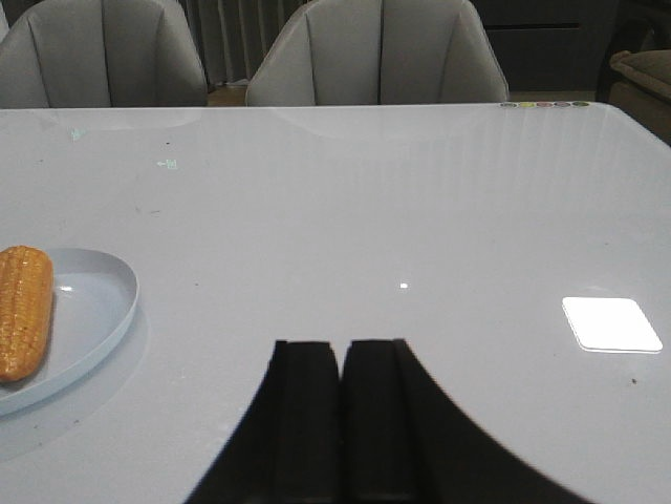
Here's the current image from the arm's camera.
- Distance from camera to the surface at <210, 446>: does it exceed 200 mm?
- Yes.
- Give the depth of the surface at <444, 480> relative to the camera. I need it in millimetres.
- About 68 mm.
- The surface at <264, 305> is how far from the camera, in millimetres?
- About 412 mm.
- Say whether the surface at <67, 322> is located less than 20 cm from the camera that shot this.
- No.
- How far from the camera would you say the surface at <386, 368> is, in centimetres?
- About 10.4 cm.
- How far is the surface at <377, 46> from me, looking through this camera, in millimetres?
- About 1011 mm.
